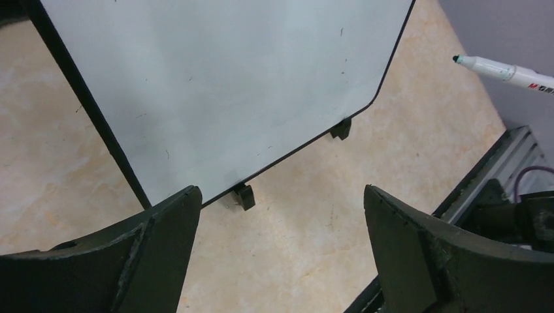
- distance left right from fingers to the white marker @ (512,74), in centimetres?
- 12.8 cm right
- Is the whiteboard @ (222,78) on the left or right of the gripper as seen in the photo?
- Left
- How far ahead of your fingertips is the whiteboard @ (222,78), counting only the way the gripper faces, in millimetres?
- 71 mm
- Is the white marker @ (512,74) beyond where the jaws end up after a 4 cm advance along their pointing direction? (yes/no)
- Yes
